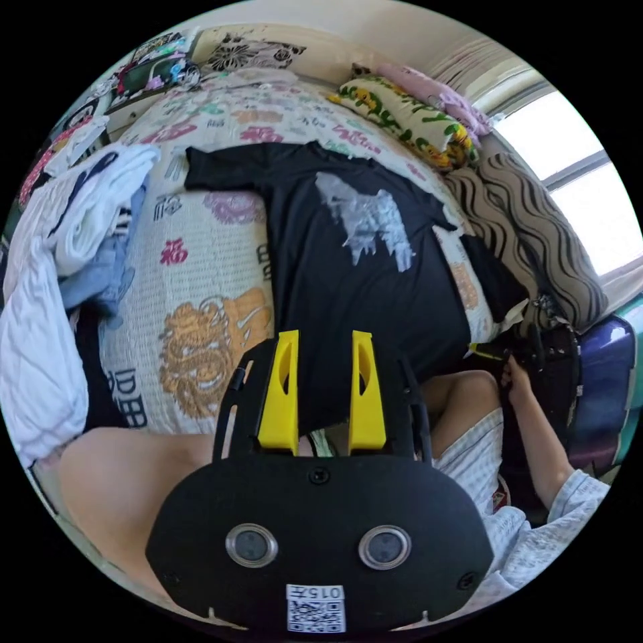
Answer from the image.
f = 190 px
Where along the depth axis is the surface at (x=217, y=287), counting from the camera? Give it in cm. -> That's 24.8 cm.
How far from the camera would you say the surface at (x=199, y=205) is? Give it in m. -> Roughly 0.249 m from the viewpoint.
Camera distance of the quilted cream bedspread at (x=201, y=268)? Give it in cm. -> The depth is 24.1 cm.
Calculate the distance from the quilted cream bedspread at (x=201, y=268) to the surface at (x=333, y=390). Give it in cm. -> 27.6 cm or so.
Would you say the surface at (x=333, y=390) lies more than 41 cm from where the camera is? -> nope
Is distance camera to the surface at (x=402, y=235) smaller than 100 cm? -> yep
